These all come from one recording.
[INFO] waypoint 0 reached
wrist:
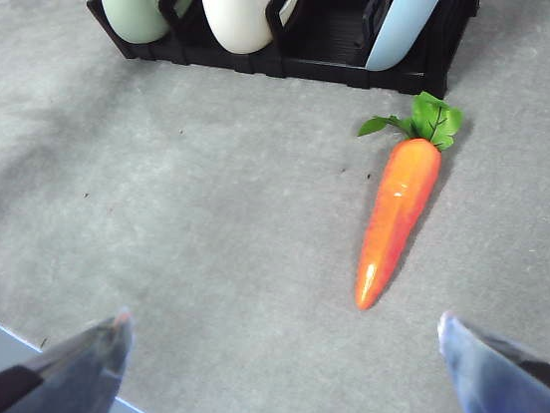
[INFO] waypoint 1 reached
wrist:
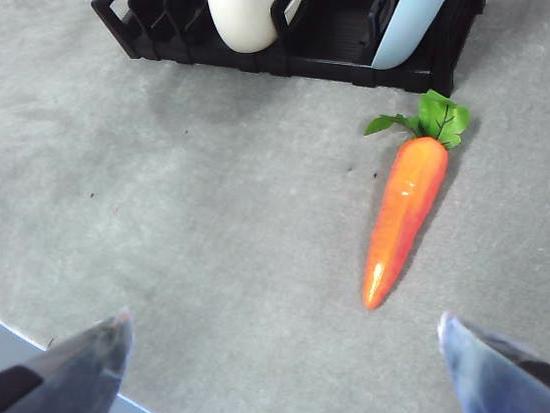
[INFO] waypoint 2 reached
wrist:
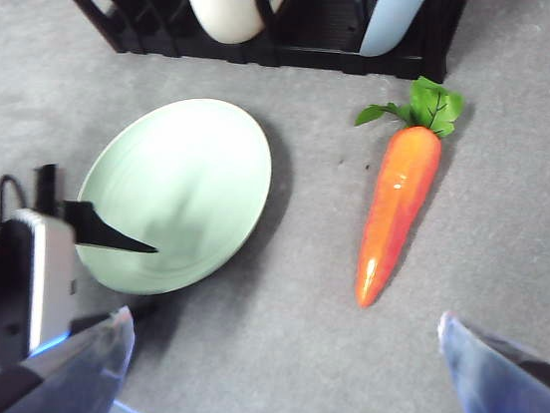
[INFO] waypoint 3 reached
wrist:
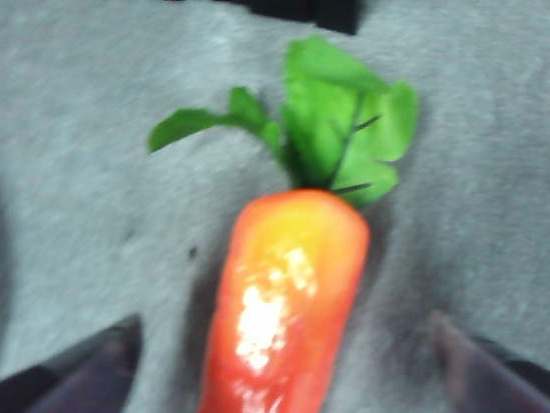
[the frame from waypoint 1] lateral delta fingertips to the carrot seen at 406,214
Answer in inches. 3.5 to the right
